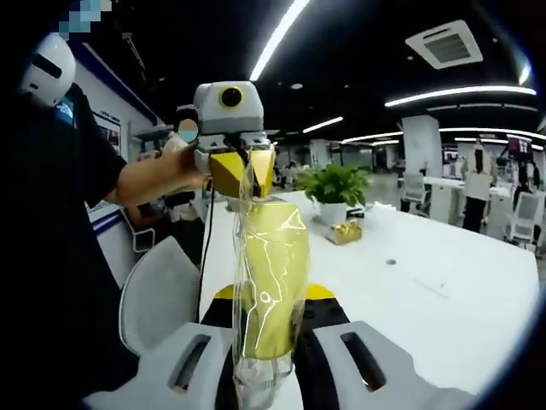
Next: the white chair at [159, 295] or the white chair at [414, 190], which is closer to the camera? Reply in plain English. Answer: Closer: the white chair at [159, 295]
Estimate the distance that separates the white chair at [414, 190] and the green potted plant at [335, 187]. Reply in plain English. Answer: Around 275.5 centimetres.
